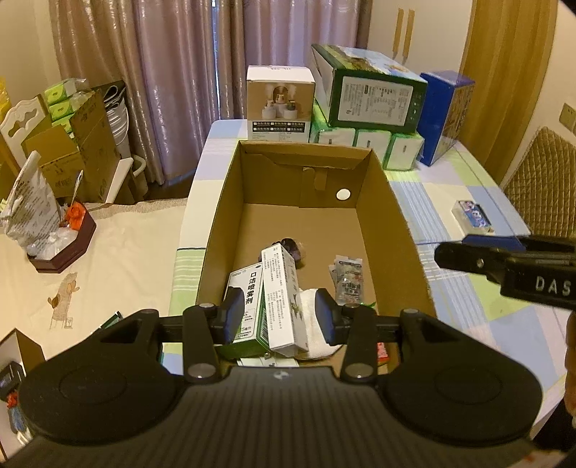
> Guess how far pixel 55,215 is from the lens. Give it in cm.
The camera is 71.9 cm from pixel 55,215.
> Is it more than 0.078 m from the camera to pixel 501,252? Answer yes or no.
Yes.
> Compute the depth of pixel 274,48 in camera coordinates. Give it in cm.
It's 121.6 cm away.
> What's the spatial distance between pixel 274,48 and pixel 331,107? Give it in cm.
Roughly 105.3 cm.
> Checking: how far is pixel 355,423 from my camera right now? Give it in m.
About 0.043 m.
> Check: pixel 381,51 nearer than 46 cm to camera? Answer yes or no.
No.
